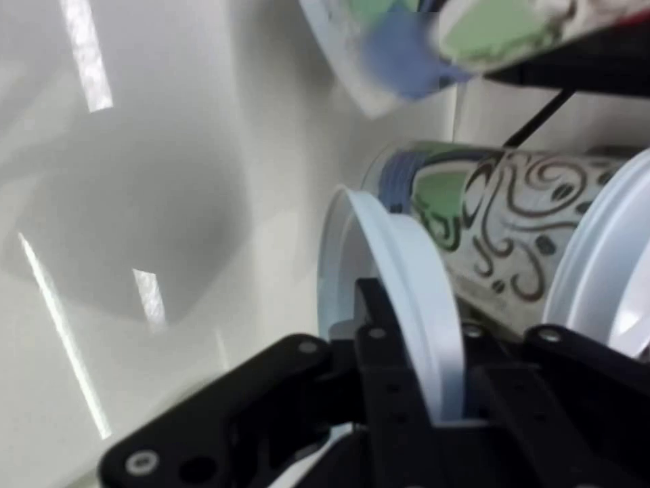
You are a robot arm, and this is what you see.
**Question:** Camera-wise, the surface at (149, 261) or the surface at (365, 53), which is closer?
**Answer:** surface at (365, 53)

**Question:** Distance of the lid at (427, 306) from the lens in cm? Leave out the unit.
**Answer:** 12.3

**Question:** What distance is the surface at (55, 226) from the camera at in cm? Leave out the unit.
**Answer:** 15.8

**Question:** please estimate depth for the surface at (600, 305)
Measure in cm. Leave out the unit.
**Answer:** 16.9

**Question:** Quick one: depth of the surface at (76, 210) in cm? Leave out the unit.
**Answer:** 16.1

**Question:** Distance of the surface at (112, 386) from the lens in cm? Leave out the unit.
**Answer:** 19.1

**Question:** Work out how far the surface at (464, 303) is from the camera's viewpoint. Measure in cm. Leave out the unit.
**Answer:** 21.7

